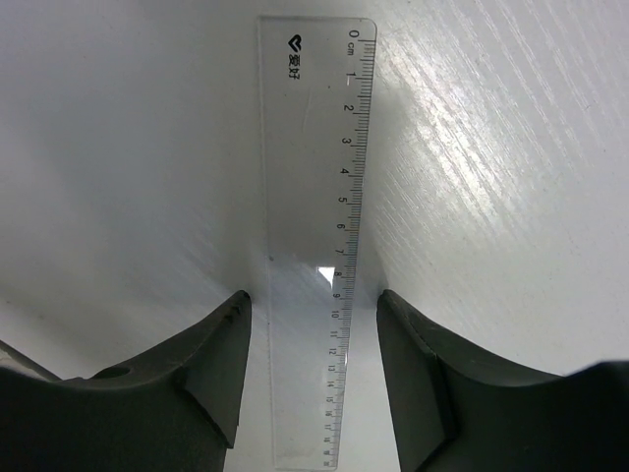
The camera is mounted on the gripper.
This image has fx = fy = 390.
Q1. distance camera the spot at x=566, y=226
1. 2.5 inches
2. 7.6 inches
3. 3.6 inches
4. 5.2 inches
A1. 4. 5.2 inches

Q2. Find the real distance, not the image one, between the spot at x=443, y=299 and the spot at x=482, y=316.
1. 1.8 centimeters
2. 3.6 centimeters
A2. 1. 1.8 centimeters

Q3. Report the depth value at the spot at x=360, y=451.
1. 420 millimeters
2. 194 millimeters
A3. 2. 194 millimeters

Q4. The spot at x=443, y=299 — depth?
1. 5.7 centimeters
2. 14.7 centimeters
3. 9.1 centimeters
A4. 2. 14.7 centimeters

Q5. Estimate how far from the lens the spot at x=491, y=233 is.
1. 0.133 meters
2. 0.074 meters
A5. 1. 0.133 meters

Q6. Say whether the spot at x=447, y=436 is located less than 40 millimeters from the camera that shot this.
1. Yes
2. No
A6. 2. No

